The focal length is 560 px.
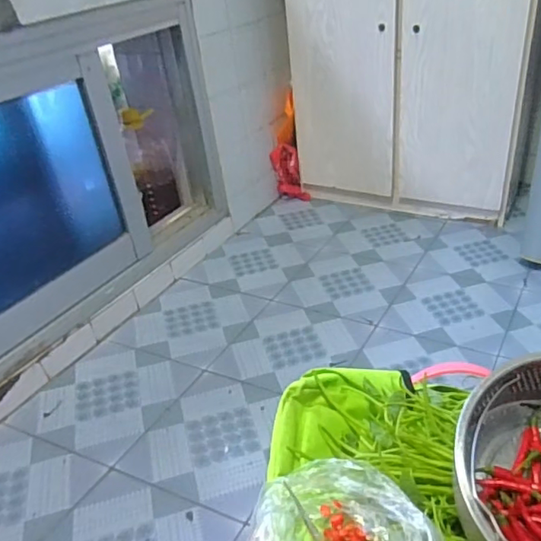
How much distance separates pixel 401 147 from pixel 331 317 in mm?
618

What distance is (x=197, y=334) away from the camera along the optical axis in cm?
133.9

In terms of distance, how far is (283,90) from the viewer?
1778 millimetres

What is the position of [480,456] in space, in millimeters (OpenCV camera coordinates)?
(192, 170, 476)

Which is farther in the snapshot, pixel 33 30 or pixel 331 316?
pixel 331 316

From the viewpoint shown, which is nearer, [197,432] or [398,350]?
[197,432]

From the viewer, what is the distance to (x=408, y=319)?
1299 millimetres

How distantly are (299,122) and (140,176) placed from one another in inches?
20.24

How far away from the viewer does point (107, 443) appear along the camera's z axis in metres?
1.080

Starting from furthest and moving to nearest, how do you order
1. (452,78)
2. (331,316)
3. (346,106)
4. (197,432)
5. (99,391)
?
(346,106), (452,78), (331,316), (99,391), (197,432)

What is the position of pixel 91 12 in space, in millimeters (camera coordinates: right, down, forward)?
(-342, -501, 1219)

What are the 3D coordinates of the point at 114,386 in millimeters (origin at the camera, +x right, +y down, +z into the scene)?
(-325, 251, 1217)

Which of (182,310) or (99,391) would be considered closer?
(99,391)

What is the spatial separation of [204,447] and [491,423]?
0.675 meters

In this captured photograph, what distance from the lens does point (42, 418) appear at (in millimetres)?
1159

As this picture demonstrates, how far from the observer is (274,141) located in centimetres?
183.6

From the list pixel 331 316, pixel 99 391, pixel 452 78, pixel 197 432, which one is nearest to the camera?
pixel 197 432

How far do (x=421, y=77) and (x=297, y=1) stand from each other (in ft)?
1.352

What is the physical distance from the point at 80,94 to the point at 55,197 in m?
0.216

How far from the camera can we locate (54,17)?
3.829 feet

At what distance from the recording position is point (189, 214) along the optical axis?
165.3cm

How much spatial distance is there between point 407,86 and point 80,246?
957 mm

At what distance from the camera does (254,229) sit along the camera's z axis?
1.739 meters
